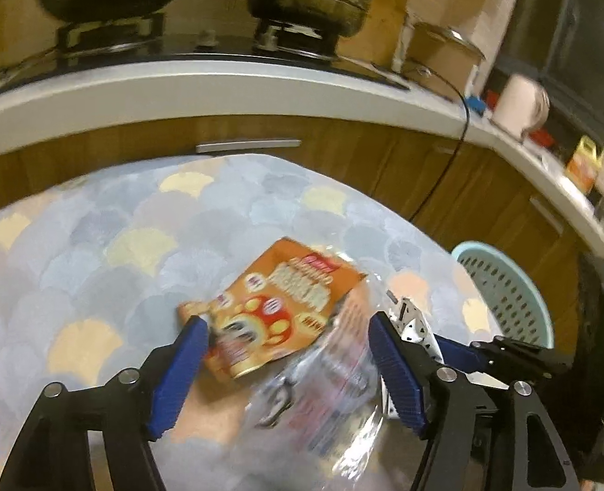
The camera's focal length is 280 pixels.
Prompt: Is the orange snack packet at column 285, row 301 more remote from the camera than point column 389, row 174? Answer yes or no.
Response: no

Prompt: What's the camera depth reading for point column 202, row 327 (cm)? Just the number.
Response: 11.3

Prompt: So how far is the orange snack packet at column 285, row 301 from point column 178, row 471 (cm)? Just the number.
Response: 12.0

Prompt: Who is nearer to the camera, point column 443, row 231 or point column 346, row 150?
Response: point column 346, row 150

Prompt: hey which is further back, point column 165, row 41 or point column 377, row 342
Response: point column 165, row 41

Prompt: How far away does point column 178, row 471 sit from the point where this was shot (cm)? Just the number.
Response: 10.8

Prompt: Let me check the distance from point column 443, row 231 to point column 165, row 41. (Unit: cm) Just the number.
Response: 97.1

